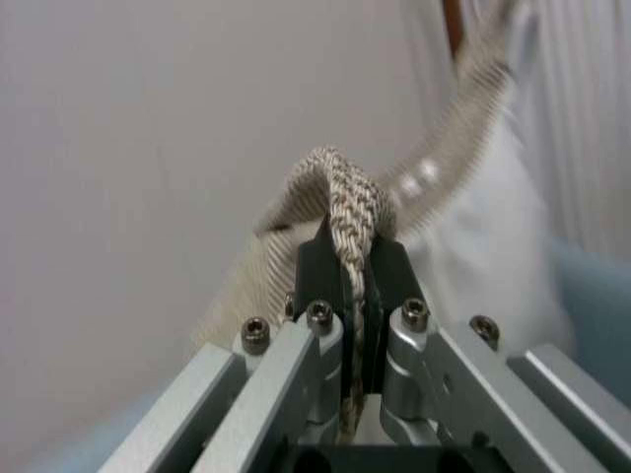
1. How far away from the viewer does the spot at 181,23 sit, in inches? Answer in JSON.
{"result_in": 22.7}
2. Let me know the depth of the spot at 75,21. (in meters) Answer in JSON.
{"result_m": 0.477}
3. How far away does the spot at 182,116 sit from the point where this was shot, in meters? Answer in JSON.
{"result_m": 0.579}
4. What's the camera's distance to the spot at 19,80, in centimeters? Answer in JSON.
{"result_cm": 43.9}
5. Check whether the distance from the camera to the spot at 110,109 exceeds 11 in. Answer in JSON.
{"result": true}
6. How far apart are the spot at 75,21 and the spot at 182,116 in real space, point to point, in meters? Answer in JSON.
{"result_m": 0.177}
